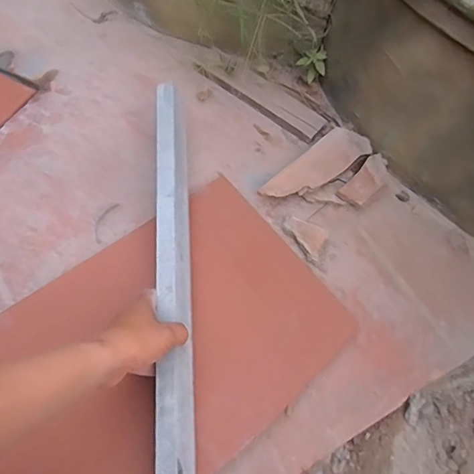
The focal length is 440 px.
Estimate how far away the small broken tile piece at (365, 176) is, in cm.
72.1
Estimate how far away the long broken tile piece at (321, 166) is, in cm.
71.2
